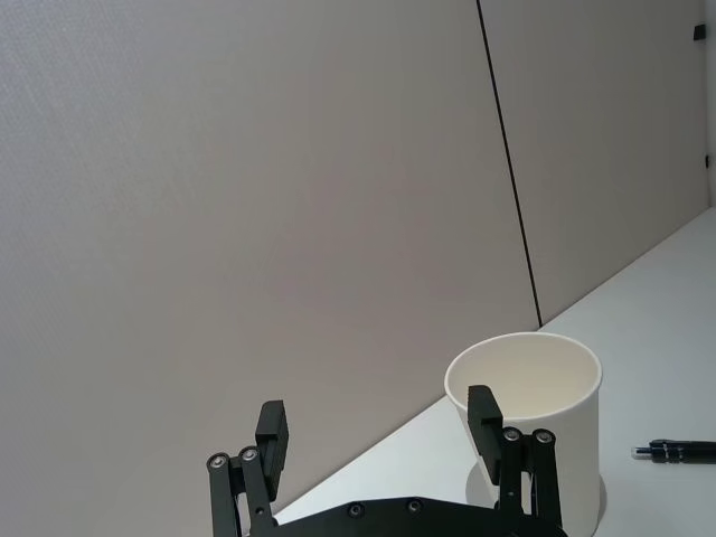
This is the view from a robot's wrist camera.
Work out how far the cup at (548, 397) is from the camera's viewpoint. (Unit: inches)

10.8 inches

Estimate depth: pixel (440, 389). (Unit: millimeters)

436 millimeters

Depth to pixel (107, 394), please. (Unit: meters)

0.290 meters

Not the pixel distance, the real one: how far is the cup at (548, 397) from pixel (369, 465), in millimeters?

178 millimeters

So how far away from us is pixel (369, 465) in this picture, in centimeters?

38.0 centimeters

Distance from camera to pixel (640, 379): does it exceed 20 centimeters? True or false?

true

